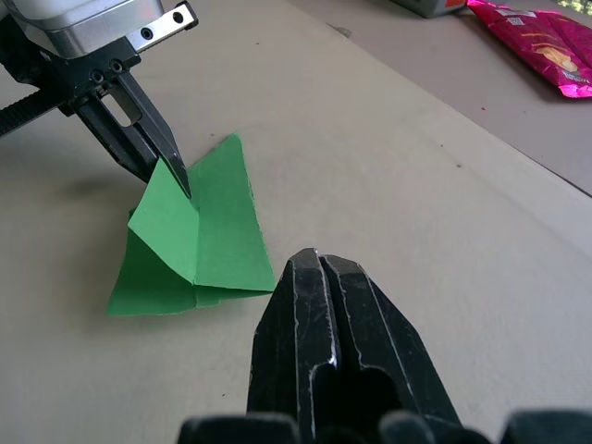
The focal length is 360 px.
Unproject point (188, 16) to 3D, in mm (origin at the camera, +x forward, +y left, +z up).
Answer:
(181, 55, 102)

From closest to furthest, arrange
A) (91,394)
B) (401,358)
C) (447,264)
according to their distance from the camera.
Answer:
(401,358), (91,394), (447,264)

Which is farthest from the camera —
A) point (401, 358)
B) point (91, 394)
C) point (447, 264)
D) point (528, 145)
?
point (528, 145)

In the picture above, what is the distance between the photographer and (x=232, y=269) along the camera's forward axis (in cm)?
17.7

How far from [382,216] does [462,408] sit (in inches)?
4.04

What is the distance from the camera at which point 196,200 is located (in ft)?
0.695

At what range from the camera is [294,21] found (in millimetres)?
356

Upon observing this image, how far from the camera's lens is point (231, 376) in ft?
0.503

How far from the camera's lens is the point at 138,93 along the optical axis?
193 mm

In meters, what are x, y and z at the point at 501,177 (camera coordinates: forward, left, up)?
(0.240, -0.137, 0.028)

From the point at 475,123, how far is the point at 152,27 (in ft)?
0.761

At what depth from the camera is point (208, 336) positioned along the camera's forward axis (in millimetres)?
162

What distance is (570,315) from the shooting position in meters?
0.180

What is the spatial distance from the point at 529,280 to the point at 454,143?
0.360 ft

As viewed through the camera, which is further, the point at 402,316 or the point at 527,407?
the point at 527,407

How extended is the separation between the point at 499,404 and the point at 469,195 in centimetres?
12.2

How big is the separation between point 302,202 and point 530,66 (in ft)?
0.994

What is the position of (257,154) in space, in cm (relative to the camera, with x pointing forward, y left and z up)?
(23.4, 2.5, 4.1)

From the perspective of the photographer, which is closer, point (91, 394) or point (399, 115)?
point (91, 394)

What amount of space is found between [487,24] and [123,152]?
1.324 feet

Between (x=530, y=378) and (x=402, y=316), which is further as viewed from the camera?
(x=530, y=378)

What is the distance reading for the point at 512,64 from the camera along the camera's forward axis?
353 mm

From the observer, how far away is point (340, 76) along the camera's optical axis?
302 mm
